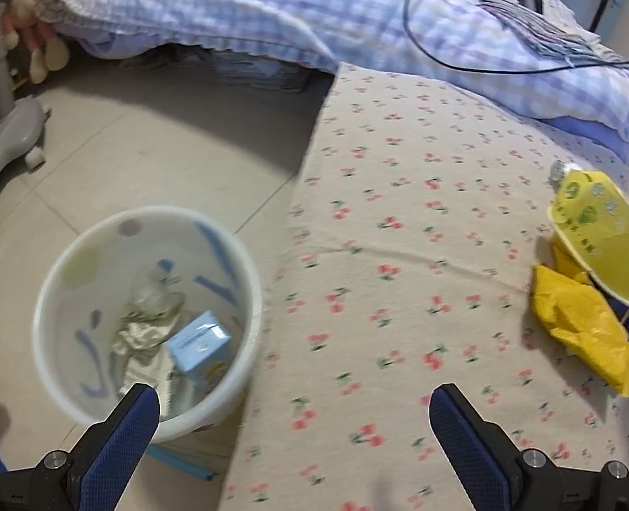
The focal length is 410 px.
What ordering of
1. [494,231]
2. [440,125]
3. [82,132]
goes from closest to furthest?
1. [494,231]
2. [440,125]
3. [82,132]

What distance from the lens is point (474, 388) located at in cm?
19.8

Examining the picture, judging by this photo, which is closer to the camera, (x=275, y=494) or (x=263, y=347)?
(x=275, y=494)

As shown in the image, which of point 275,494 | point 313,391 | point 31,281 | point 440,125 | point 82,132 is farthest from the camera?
point 82,132

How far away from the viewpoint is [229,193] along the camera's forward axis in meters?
0.712

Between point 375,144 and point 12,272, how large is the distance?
2.596 feet

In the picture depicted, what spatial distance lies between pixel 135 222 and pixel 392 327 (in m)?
0.228

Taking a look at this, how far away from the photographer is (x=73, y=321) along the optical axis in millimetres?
255

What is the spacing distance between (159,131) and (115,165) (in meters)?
0.153

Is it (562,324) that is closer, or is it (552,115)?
(562,324)

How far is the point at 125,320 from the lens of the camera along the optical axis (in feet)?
1.083

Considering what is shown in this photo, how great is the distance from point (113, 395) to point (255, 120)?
0.760 metres

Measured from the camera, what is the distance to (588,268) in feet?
0.725

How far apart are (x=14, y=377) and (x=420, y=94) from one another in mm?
831

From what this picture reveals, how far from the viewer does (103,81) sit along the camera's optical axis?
0.998 m

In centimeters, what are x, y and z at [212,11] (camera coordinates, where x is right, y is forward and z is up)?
(-20.6, 57.6, 53.0)

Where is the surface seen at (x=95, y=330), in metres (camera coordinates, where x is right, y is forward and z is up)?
(-0.224, 0.294, -0.072)

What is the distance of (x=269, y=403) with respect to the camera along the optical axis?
0.642 feet

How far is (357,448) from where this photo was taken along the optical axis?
6.95 inches

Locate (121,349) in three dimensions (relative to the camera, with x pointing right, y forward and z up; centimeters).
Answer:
(-21.8, 33.5, -10.2)

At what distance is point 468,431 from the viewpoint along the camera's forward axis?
2.79 inches

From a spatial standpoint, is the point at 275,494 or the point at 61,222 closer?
the point at 275,494

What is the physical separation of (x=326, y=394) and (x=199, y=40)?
79.1 cm
